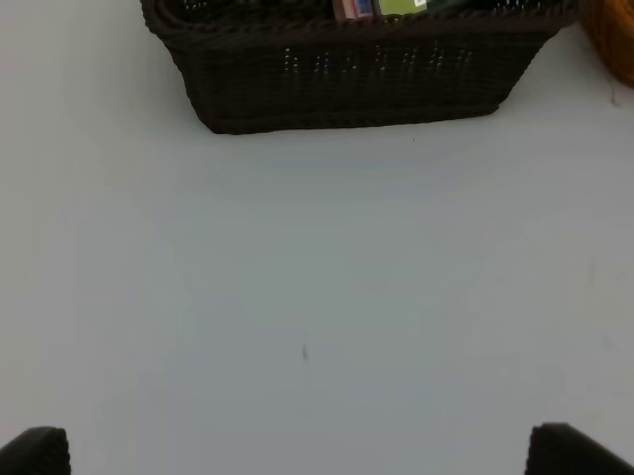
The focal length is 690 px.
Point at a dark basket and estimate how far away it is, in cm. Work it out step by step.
Pixel: (365, 79)
Endpoints: (176, 67), (526, 67)
Span in pixels = 526 - 176 = 350 px
True span ≈ 24.3 cm
Distance from the camera = focal length * true span / span in pixels = 690 * 24.3 / 350 = 47.9 cm
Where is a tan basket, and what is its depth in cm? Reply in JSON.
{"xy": [619, 47], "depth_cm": 54.1}
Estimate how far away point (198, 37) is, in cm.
43.9
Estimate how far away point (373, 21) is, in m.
0.443
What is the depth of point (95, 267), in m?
0.454
